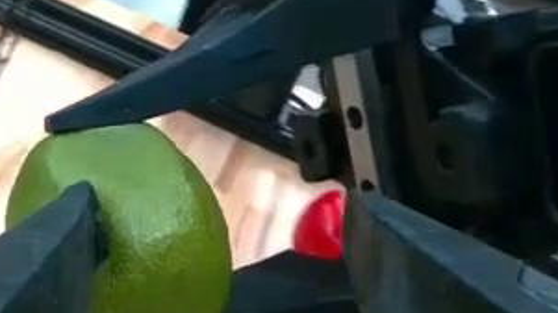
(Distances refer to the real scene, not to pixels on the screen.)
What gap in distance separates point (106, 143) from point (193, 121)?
42.4 cm

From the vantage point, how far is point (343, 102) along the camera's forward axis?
6.40 inches

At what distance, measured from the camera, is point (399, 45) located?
5.96 inches

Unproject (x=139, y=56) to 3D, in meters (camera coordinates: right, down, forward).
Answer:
(-0.136, -0.098, 0.573)

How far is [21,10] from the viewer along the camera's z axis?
546 millimetres

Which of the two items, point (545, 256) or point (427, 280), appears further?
point (545, 256)

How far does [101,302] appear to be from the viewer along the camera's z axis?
104mm

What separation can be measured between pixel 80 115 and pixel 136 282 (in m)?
0.04

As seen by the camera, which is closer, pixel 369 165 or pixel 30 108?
pixel 369 165

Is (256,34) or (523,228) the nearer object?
(256,34)

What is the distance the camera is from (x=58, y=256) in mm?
79

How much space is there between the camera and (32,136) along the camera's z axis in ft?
1.36

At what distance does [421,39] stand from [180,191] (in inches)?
2.82

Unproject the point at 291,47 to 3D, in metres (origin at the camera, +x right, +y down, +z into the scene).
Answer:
(0.002, -0.024, 0.132)

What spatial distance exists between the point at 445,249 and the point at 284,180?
430mm

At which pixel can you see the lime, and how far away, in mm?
(132,232), 104 mm

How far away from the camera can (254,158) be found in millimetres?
526

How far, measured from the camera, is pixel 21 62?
1.613 ft
